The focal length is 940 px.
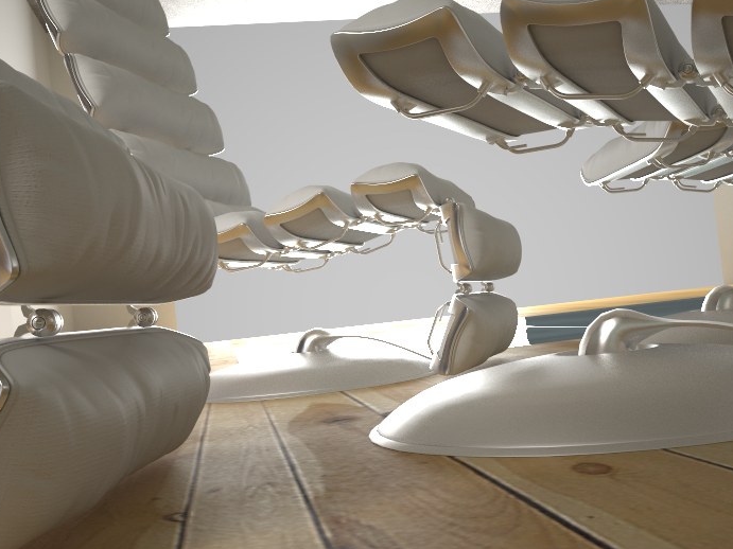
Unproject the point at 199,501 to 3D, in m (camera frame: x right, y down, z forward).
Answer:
(-0.13, 0.18, 0.77)

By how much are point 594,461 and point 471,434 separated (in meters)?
0.14

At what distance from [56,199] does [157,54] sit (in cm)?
160

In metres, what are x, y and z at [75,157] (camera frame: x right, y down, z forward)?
(-0.18, -0.07, 0.59)

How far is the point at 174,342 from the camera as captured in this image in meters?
0.99

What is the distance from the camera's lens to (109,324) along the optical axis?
7135 mm

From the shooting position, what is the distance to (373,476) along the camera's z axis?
79 centimetres

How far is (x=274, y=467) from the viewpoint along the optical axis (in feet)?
2.95

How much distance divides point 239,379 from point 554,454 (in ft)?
3.36

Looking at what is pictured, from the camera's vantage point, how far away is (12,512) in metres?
0.56

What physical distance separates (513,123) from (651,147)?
53 cm

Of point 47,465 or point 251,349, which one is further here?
point 251,349

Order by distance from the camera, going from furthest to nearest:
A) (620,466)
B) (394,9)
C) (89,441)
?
(394,9)
(620,466)
(89,441)

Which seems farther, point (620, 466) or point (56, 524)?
point (620, 466)

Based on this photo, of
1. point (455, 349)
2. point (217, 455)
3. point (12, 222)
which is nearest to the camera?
point (12, 222)

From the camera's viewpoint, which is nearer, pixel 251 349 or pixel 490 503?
pixel 490 503

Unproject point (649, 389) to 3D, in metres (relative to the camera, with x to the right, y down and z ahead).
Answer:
(0.25, 0.10, 0.84)

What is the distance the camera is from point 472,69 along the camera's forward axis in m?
0.87

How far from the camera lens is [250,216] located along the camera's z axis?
5.62 feet

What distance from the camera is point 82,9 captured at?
1.82m

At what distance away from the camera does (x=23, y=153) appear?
21.9 inches

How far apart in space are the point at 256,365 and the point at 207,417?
1.15 ft

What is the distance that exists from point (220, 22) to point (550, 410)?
22.7 feet
